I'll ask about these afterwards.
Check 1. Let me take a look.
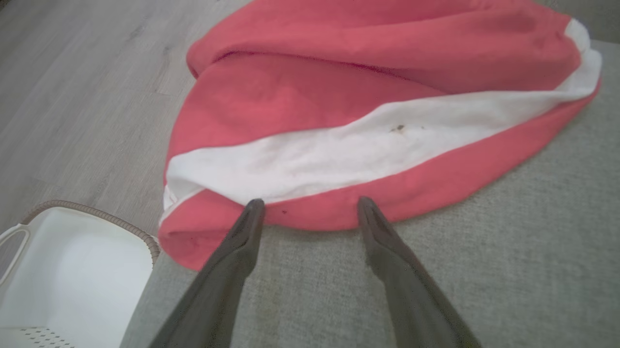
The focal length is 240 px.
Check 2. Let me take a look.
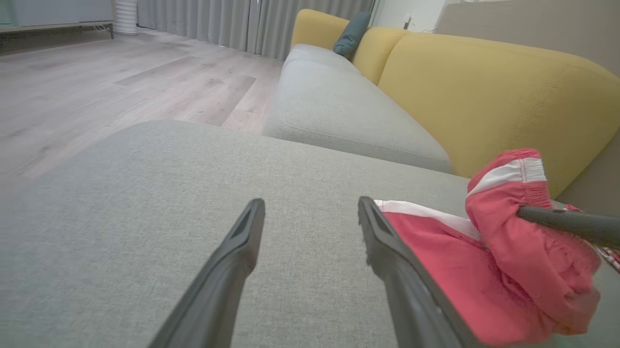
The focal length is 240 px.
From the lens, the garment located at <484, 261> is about 21.7 cm away.
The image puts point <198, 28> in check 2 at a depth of 314.3 cm.
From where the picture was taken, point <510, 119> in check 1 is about 10.8 cm away.
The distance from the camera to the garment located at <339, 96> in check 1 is 11.2 cm.
